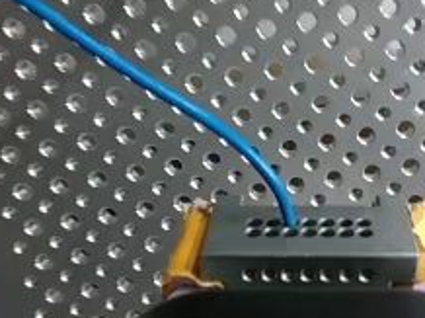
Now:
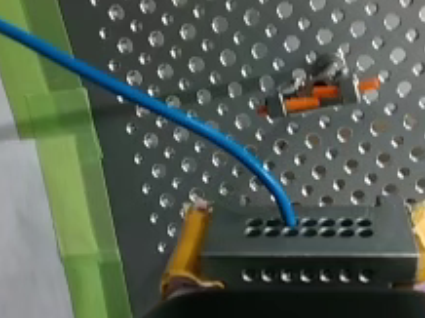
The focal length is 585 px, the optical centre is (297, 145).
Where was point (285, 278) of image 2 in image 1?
moved
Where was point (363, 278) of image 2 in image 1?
moved
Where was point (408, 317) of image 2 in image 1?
on the gripper
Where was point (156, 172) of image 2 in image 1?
out of view
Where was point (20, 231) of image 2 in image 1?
out of view
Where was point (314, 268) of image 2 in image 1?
on the gripper
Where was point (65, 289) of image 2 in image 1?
out of view
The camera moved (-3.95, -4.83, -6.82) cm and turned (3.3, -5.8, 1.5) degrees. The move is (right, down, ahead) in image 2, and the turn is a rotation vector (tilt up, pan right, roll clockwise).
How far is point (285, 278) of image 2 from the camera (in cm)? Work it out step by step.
Same point in image 1: it moved, so can't triangulate
Depth by eye ≈ 11.2 cm
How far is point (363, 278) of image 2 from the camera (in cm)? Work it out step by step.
Same point in image 1: it moved, so can't triangulate
Depth by eye ≈ 11.1 cm
